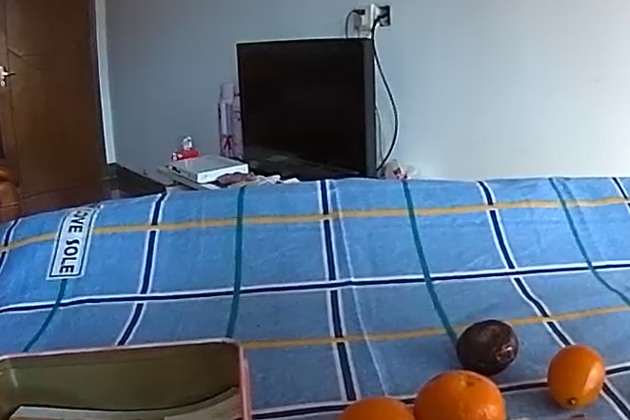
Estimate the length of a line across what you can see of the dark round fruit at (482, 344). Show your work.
Physical span ≈ 3.9 cm
Opposite edges: (459, 336), (517, 357)
Span in the image = √((517 - 459)² + (357 - 336)²) = 62 px
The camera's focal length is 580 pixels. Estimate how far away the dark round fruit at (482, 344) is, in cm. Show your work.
Distance from the camera = focal length · physical span / span in the image = 580 · 3.9 / 62 = 36.5 cm
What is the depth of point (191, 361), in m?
0.305
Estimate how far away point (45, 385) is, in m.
0.294
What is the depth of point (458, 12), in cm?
155.8
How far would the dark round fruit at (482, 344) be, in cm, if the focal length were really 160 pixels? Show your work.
Distance from the camera = focal length · physical span / span in the image = 160 · 3.9 / 62 = 10.1 cm
